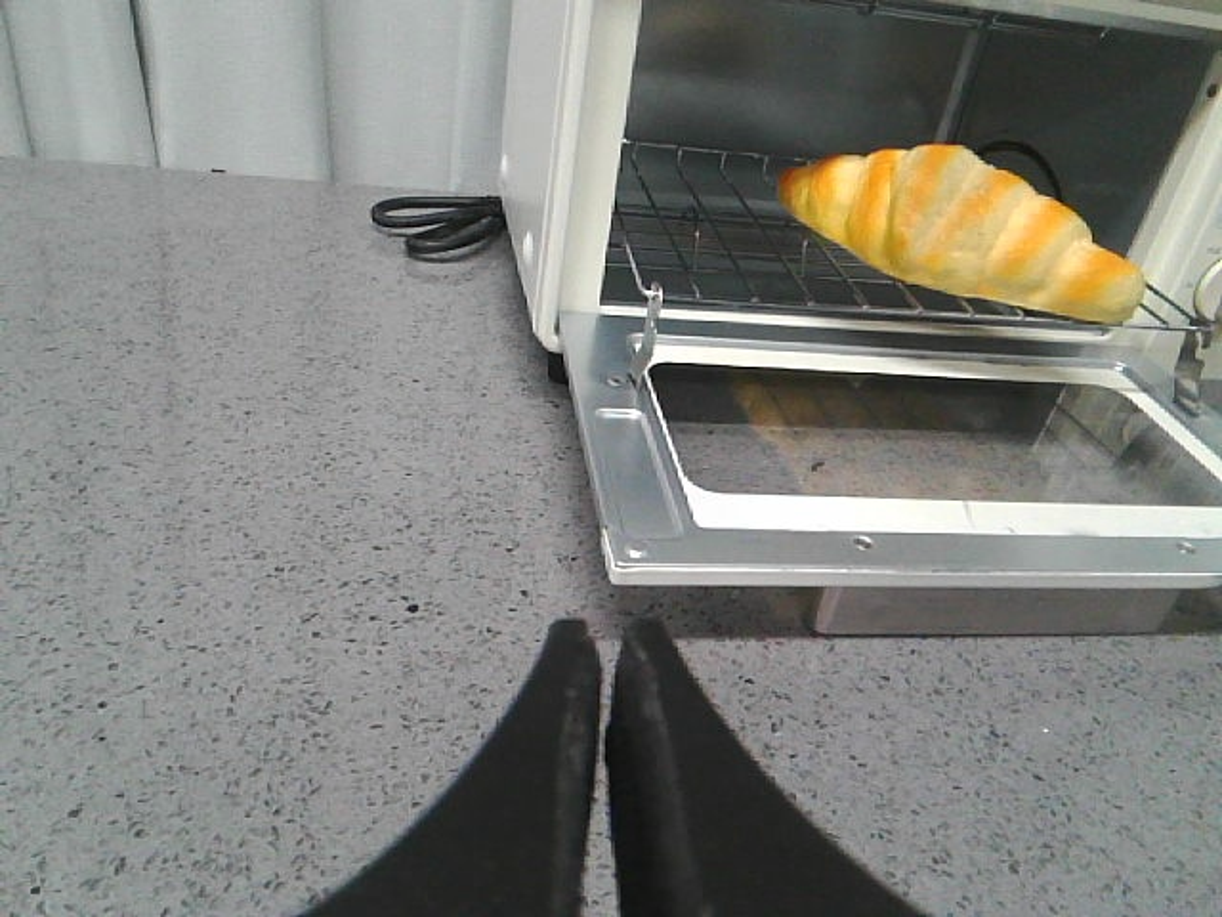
1. open gripper how much for the bread near (x=936, y=218), in centimeters?
About 5.4 cm.
2. What is the length of the bread near (x=936, y=218) at its widest or tallest, whichever is longer, in centimeters?
About 15.3 cm.
3. how far away is the oven near (x=936, y=459) from the bread near (x=936, y=218)
Measure in centimeters.
About 10.7 cm.
